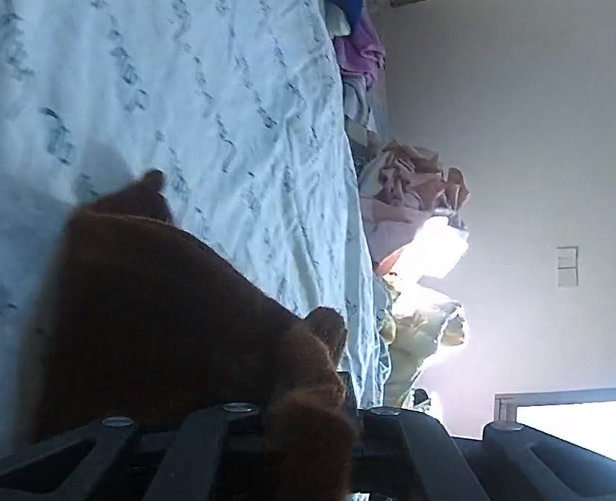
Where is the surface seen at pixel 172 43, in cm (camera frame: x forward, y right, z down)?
(29.3, -7.7, -11.6)

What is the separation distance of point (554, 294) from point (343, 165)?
1887mm

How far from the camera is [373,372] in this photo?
0.858 metres

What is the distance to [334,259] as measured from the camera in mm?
681

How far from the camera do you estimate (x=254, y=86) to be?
0.425m

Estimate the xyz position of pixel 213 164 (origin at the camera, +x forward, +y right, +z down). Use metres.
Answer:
(0.362, -0.062, -0.056)

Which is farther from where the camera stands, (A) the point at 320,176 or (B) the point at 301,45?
(A) the point at 320,176

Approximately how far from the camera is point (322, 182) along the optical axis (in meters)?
0.605

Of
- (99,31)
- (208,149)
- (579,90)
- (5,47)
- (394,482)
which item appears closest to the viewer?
(394,482)

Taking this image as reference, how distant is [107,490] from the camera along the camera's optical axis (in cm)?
7.3

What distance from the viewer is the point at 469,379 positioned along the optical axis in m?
2.382

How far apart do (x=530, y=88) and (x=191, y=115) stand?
2220 millimetres

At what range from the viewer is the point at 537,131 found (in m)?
2.208

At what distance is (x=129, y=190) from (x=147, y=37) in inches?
3.42

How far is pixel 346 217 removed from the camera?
28.79 inches

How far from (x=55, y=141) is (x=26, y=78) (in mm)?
30

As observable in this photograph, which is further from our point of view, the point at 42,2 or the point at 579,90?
the point at 579,90

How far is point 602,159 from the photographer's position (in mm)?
2149

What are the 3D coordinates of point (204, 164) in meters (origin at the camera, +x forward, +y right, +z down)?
(0.349, -0.066, -0.055)

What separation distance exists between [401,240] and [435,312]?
0.533 ft

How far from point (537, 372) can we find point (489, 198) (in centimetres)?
80.9

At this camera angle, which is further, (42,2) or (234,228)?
(234,228)

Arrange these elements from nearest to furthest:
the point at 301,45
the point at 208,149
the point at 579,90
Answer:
1. the point at 208,149
2. the point at 301,45
3. the point at 579,90
